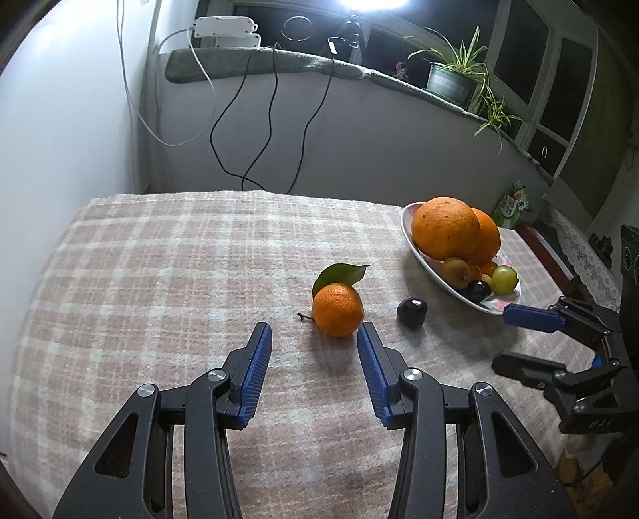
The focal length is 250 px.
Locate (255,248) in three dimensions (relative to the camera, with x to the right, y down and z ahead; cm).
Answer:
(-5.4, -1.5, 21.8)

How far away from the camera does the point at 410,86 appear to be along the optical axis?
1.436ft

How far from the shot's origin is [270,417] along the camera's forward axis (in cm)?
12.2

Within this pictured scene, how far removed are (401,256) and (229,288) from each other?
0.587 feet

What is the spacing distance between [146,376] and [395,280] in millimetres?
223

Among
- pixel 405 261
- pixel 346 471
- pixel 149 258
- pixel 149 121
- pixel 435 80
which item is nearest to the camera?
pixel 346 471

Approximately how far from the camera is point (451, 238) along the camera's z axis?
19.6cm

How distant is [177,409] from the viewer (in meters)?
0.063

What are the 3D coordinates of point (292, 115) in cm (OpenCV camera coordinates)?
(-4.7, -31.3, 44.5)

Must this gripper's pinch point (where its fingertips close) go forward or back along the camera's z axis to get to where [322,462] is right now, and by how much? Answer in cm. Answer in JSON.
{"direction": "back", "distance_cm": 2.4}

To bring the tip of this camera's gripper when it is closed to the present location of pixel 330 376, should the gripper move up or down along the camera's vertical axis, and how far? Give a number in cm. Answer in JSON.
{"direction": "down", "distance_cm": 3.8}

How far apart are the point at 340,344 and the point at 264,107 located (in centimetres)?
46.6

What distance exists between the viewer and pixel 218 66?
333 mm

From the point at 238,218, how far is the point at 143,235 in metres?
0.102

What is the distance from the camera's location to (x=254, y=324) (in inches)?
6.56

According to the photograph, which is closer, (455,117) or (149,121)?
(149,121)

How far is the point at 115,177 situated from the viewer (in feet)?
1.002

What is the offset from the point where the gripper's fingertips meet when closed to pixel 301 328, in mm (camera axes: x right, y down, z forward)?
(-10, 11, 42)

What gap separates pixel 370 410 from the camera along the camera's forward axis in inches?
5.39

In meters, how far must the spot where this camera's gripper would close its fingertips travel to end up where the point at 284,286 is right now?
0.073

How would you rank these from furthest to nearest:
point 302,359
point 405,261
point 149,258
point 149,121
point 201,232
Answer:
1. point 149,121
2. point 405,261
3. point 201,232
4. point 149,258
5. point 302,359

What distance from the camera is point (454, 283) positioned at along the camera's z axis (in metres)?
0.194

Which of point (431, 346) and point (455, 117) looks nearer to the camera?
point (431, 346)

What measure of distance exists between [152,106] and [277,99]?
0.904ft

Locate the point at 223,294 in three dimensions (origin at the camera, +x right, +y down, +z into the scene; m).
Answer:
(-0.070, 0.022, 0.178)

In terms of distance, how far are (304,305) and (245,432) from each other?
104 millimetres
